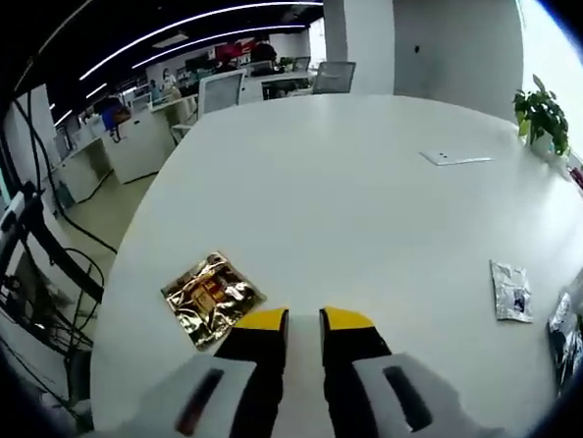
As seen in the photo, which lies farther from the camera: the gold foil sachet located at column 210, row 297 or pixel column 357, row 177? Pixel column 357, row 177 is the more distant one.
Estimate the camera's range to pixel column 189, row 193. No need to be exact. 25 cm, roughly.
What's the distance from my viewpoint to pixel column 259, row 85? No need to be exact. Roughly 170 cm from the viewpoint.
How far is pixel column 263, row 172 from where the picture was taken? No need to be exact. That's 26 cm.
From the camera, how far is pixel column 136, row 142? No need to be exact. I'd estimate 168 cm.
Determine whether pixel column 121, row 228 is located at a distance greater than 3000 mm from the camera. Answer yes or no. no
